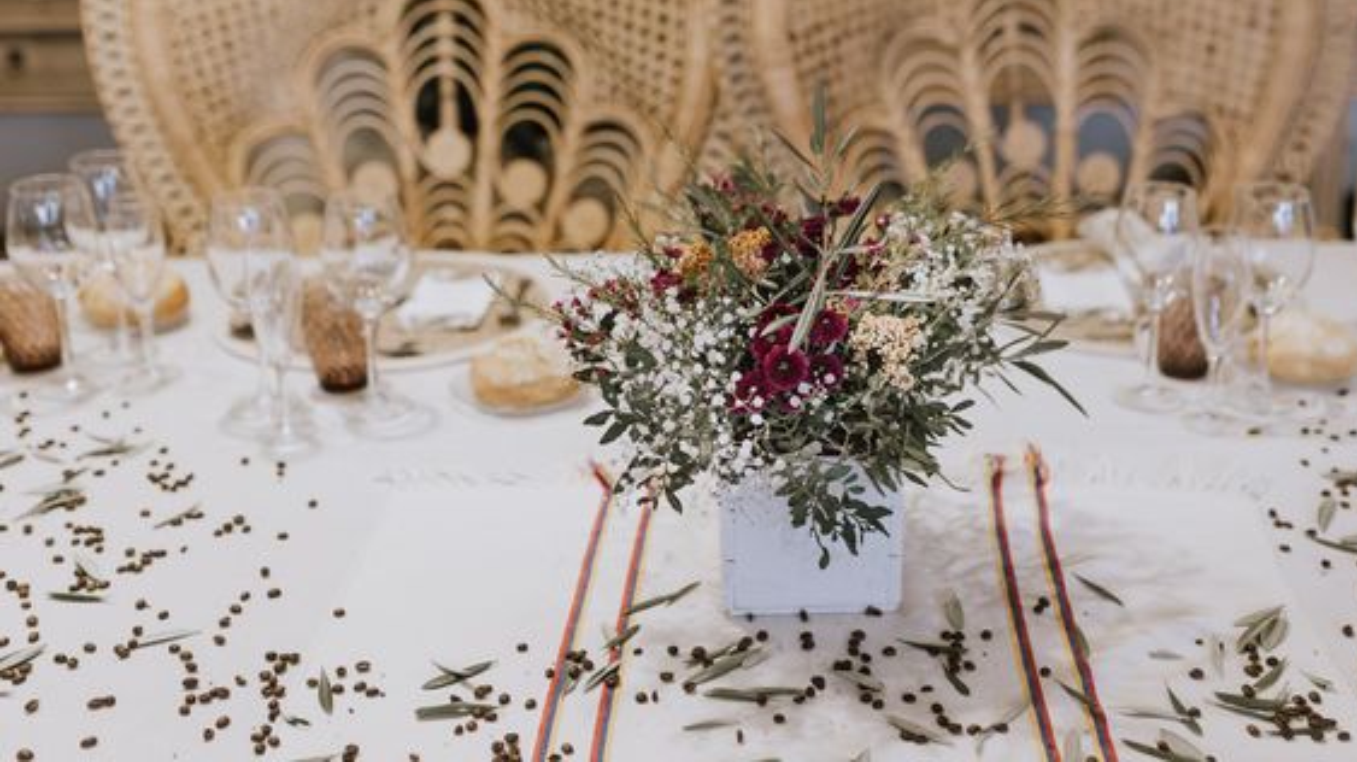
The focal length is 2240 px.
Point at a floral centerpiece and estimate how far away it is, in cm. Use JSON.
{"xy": [803, 343], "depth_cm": 140.6}
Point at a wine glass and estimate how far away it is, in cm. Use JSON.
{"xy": [232, 280], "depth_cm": 178.1}
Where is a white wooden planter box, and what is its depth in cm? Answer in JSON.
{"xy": [796, 558], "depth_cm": 147.4}
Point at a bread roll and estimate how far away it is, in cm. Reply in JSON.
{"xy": [524, 372], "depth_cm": 176.1}
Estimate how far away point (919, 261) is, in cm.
144.2
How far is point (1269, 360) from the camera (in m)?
1.802
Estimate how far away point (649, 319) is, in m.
1.429
